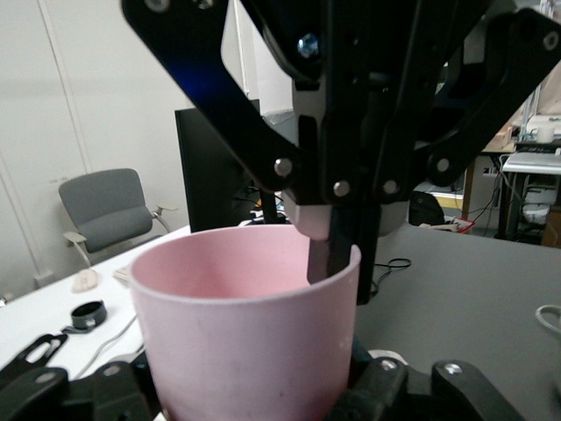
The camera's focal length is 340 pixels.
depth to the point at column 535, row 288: 77.2 centimeters.
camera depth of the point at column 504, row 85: 11.1 centimeters.
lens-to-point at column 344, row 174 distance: 10.5 centimeters.
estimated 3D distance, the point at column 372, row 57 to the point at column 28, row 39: 228.2 centimeters.
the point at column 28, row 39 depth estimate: 173.8 centimeters.
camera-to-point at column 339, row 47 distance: 8.9 centimeters.
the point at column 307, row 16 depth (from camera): 9.0 centimeters.
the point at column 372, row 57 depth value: 9.8 centimeters.
